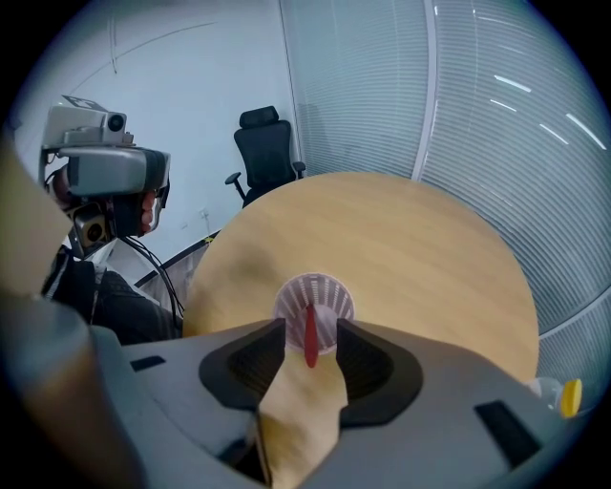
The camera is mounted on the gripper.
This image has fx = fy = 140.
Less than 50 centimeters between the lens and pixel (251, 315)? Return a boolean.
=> true
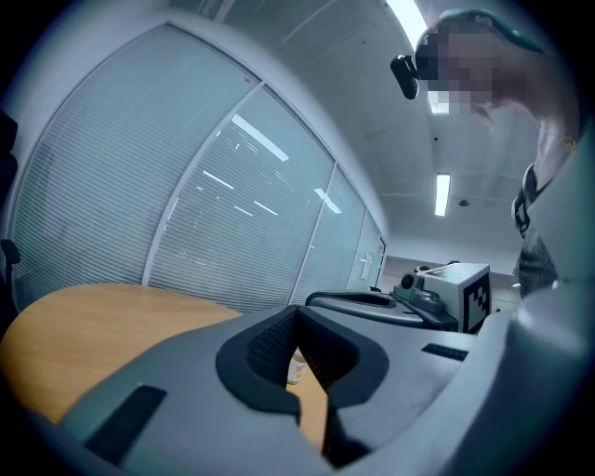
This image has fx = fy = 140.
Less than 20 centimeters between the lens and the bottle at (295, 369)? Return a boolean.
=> false
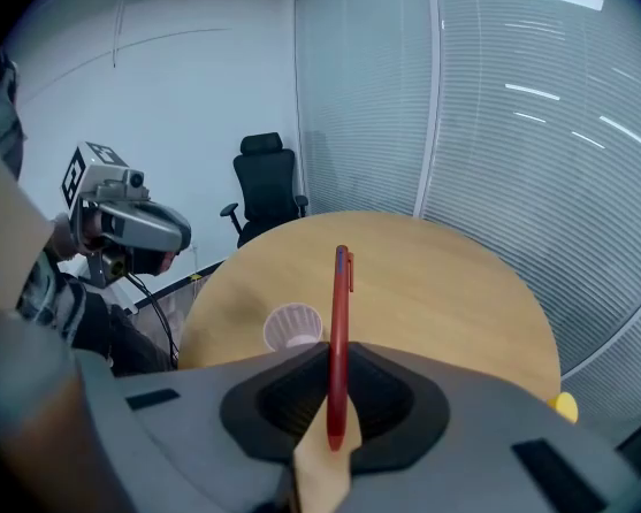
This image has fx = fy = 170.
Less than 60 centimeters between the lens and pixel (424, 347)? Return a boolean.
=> true
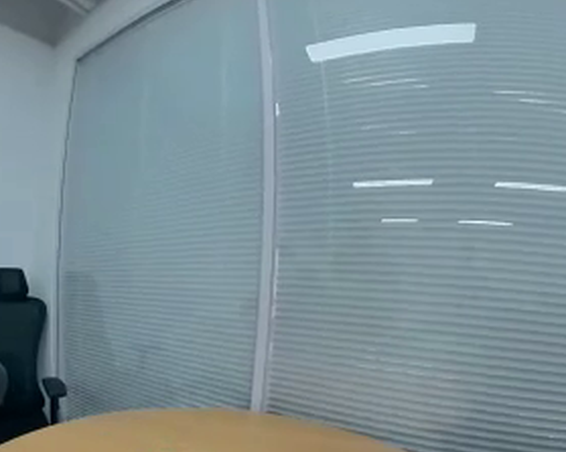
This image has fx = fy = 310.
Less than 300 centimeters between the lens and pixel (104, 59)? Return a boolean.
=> true
